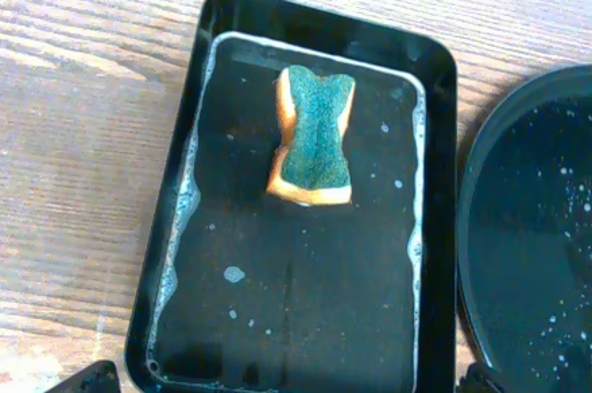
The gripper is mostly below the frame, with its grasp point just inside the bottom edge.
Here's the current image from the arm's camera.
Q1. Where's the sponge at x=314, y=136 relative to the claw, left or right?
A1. right

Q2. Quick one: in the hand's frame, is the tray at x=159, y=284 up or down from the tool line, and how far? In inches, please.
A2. 2.9in down

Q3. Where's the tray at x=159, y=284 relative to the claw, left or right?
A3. left

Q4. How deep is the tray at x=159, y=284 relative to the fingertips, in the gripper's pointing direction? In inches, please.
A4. 6.1in

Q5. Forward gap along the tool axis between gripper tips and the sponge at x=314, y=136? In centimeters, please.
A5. 21.6cm

